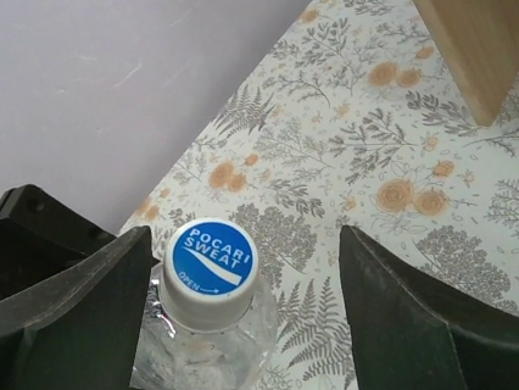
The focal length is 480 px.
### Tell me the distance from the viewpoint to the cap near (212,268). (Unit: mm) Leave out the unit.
142

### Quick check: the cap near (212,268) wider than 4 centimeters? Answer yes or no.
No.

